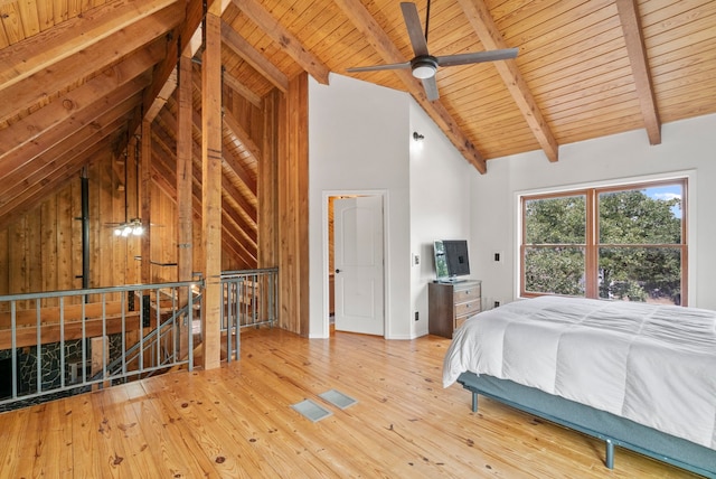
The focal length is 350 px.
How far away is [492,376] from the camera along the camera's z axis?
2457 mm

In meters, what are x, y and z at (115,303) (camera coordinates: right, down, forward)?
(-4.63, 1.23, 6.67)

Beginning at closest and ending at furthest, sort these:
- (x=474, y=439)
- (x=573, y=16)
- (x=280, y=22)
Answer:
(x=474, y=439) < (x=573, y=16) < (x=280, y=22)

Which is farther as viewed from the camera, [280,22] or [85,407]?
[280,22]

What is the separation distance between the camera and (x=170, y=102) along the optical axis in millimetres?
6031

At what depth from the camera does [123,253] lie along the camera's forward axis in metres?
8.27

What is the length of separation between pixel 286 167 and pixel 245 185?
5.14ft

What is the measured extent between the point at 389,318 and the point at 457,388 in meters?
1.66

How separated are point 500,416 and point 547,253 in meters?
3.32

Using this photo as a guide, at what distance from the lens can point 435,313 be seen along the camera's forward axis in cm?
477

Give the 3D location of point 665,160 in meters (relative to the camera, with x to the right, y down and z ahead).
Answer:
(3.58, -0.92, 4.07)

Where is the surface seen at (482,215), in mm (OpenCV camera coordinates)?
(2016, -389, 5637)

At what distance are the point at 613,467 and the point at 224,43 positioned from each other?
5.58 meters

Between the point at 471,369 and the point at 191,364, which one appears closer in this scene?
the point at 471,369

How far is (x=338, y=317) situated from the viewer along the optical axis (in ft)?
16.4

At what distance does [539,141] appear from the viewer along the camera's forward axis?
15.2 feet

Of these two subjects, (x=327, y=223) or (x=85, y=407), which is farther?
(x=327, y=223)

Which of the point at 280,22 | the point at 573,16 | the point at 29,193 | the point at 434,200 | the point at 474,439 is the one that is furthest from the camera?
the point at 29,193

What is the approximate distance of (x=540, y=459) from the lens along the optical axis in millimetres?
2059

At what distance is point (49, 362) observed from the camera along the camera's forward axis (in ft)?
22.0

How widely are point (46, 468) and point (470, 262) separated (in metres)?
5.32

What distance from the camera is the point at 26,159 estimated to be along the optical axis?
4160 mm

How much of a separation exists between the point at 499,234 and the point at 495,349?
3.43 meters
